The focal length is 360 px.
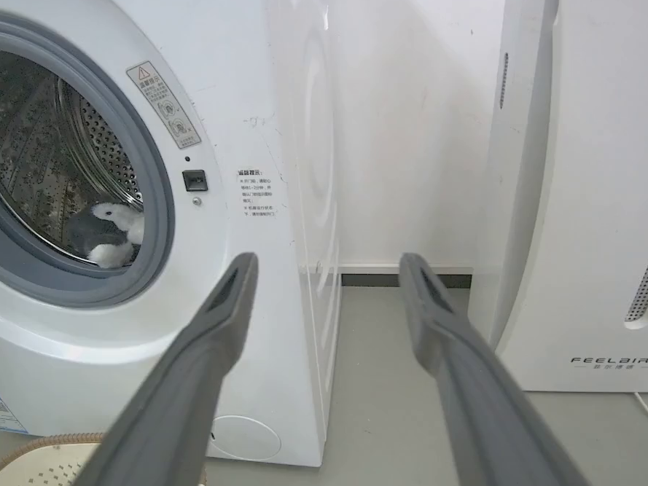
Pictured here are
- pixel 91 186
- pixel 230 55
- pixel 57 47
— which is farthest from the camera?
pixel 91 186

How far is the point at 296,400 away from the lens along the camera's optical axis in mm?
471

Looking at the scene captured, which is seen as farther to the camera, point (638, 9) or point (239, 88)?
point (638, 9)

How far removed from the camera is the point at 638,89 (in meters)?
0.39

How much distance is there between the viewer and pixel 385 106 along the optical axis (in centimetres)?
76.6

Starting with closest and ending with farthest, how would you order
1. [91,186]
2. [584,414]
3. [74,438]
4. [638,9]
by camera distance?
1. [638,9]
2. [74,438]
3. [584,414]
4. [91,186]

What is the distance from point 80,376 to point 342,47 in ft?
2.41

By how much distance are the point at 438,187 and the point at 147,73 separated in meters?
0.67

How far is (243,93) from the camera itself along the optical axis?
0.973 ft

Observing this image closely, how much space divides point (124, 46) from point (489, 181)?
565mm

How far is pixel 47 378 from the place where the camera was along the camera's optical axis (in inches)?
20.35

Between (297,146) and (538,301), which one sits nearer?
(297,146)

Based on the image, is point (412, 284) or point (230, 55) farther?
point (230, 55)

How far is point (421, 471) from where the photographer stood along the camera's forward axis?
0.56 meters

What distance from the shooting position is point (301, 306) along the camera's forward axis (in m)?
0.40

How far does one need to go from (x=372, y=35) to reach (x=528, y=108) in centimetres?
38.1

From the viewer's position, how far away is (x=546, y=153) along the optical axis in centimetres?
45.4

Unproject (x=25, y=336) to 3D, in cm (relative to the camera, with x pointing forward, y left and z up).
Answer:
(49.5, 42.4, -13.2)

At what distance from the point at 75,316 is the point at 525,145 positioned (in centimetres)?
64.7

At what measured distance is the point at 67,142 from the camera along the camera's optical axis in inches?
29.36

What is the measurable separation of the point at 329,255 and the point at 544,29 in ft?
1.47

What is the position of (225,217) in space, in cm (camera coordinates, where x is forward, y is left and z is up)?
(37.3, 10.2, 2.7)

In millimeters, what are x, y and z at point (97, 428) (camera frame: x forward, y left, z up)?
(566, 366, -300)
